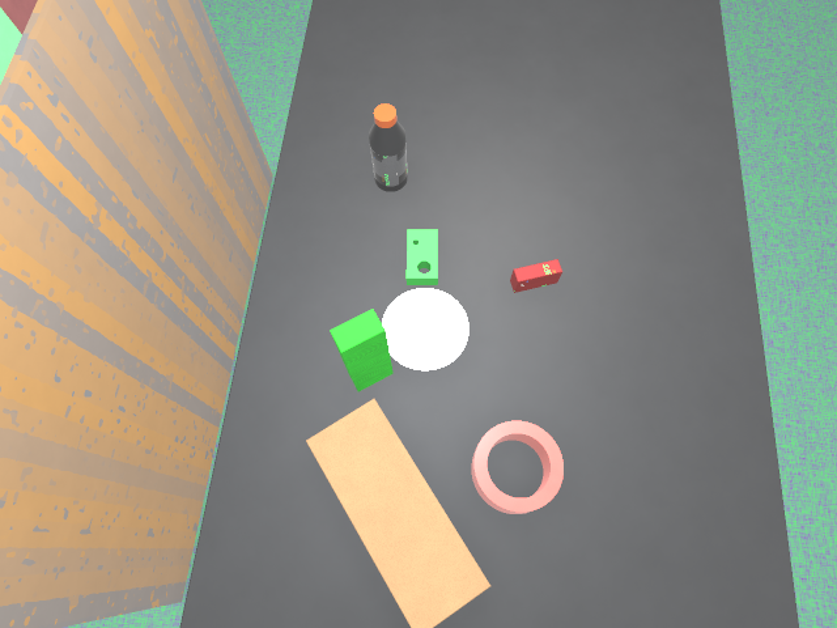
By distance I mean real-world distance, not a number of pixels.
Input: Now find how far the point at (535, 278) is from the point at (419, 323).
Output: 17.2 centimeters.
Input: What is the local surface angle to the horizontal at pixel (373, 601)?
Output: 0°.
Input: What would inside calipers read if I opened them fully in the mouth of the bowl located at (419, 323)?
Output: 11.0 centimeters.
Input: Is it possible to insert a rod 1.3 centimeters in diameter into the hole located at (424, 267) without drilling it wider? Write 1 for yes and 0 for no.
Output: 1
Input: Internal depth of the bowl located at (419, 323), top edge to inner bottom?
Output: 3.2 centimeters.
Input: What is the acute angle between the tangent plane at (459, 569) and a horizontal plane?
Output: 0°.
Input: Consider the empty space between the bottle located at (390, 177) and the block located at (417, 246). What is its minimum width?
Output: 8.2 centimeters.
